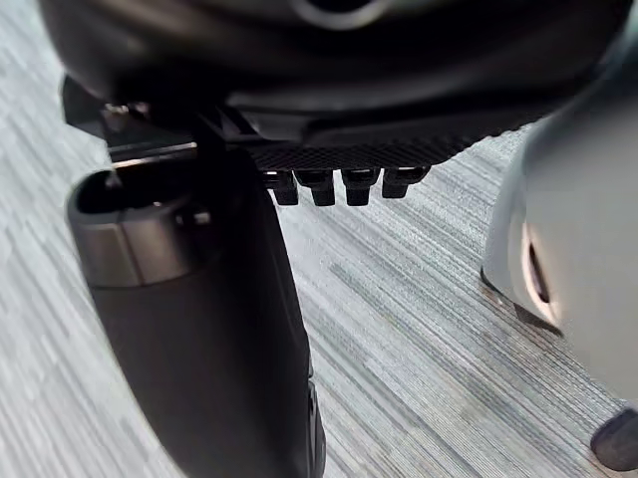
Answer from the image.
The point at (441, 306) vs the point at (17, 243), which is nearer the lens? Reply in plain English. Answer: The point at (441, 306), I think.
How far from the camera would you say the point at (9, 282) is? Reply in plain English. Answer: About 1058 millimetres.
Could you tell me how far apart the point at (9, 282) and the point at (66, 420) really are? Reply in plain English. Answer: Straight line: 551 millimetres.
From the point at (441, 306), how far is the point at (17, 243)? Reply in plain English. Answer: My estimate is 1408 millimetres.
For this image, is the camera closer to the point at (343, 225) or not, when compared with the point at (560, 148)? Answer: No
How far is the point at (560, 148) away from the point at (343, 225)? Reply in plain English. Answer: roughly 513 millimetres
